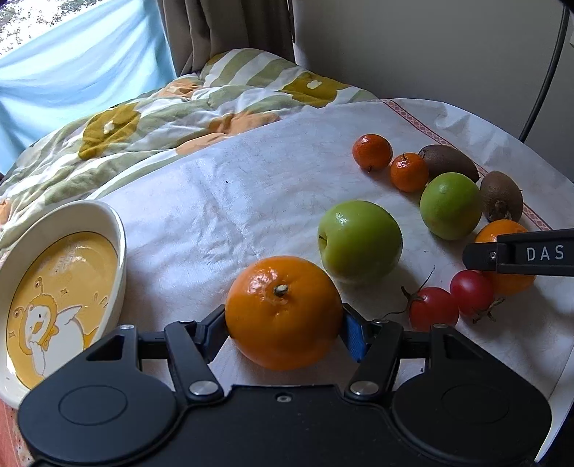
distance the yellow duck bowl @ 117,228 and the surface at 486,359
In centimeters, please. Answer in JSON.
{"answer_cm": 23.0}
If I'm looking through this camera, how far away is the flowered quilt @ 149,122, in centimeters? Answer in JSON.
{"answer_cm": 67.0}
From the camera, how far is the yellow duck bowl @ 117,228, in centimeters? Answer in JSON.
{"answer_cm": 17.9}
